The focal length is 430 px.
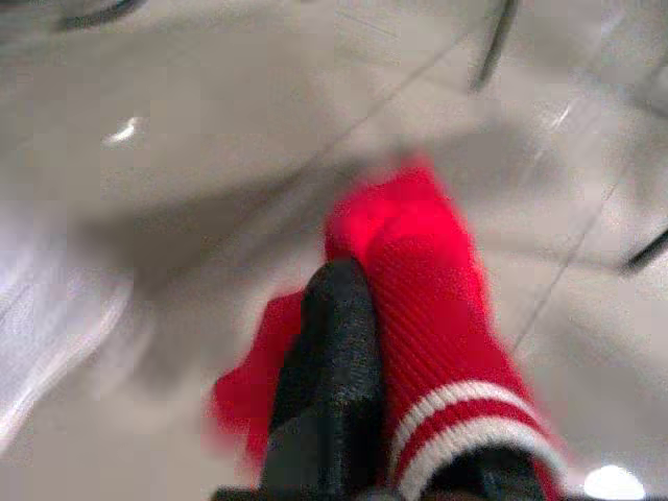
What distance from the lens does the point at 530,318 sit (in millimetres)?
793

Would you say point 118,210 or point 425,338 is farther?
point 118,210

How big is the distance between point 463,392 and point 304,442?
23 mm

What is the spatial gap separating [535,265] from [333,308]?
877 millimetres

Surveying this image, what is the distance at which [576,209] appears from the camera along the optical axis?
3.005 ft

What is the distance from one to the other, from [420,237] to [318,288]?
2.2cm

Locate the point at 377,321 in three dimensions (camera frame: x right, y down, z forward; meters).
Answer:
(0.006, 0.011, 0.068)

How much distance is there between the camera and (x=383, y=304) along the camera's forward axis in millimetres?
68

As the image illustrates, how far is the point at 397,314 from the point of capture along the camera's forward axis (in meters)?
0.064

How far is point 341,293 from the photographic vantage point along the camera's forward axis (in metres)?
0.070

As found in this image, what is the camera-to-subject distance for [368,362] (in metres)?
0.060

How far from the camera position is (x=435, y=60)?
3.668ft

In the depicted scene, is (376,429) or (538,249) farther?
(538,249)

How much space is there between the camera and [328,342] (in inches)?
2.46

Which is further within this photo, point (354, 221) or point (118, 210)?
point (118, 210)

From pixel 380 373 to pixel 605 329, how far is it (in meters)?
0.893

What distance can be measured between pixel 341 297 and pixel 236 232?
826 millimetres

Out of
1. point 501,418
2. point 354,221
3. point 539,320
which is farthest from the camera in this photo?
point 539,320

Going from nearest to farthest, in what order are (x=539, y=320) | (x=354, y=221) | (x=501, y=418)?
(x=501, y=418) → (x=354, y=221) → (x=539, y=320)

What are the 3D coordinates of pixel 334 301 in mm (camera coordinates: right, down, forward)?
(0, 8, 69)

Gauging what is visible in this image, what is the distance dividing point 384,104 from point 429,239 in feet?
3.343

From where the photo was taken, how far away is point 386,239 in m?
0.084

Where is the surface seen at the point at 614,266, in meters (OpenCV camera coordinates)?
(0.561, 0.034, 0.856)
